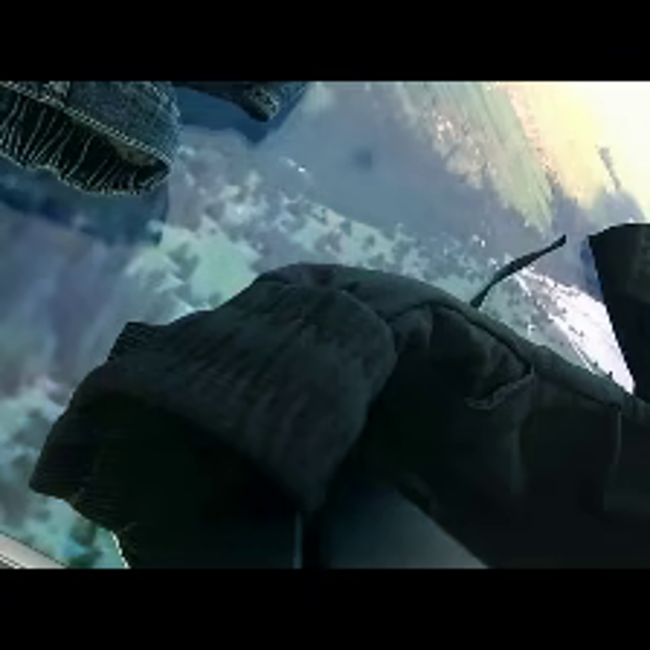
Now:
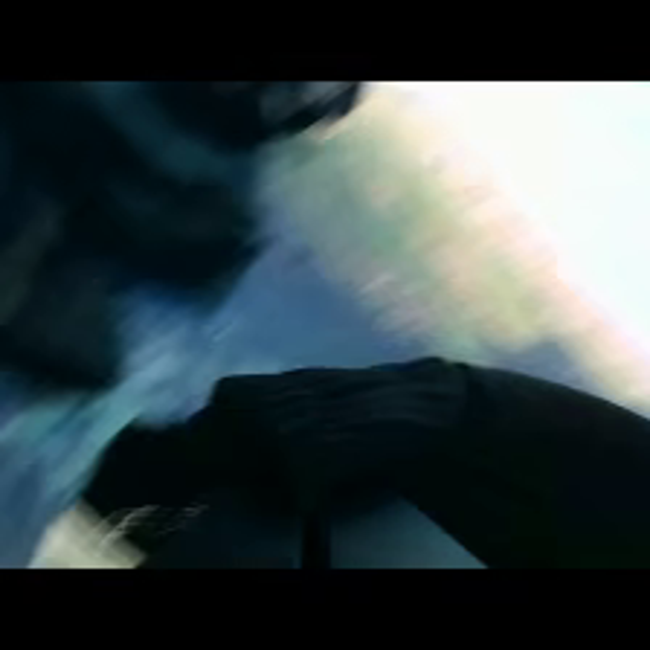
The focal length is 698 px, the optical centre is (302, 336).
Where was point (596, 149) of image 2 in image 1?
out of view
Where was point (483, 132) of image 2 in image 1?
out of view
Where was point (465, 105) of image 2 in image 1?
out of view
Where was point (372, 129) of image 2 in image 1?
out of view
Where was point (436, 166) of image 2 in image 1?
out of view
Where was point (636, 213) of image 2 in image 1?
out of view
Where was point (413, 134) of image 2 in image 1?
out of view
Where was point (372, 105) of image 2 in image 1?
out of view
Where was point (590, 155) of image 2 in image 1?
out of view
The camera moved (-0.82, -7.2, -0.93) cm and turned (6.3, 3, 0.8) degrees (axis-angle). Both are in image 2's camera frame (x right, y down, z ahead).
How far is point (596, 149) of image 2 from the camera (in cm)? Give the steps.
In image 1: out of view, so can't triangulate
Depth by eye ≈ 65.5 cm
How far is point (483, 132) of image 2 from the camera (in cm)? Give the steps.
In image 1: out of view, so can't triangulate
Depth by eye ≈ 62.7 cm
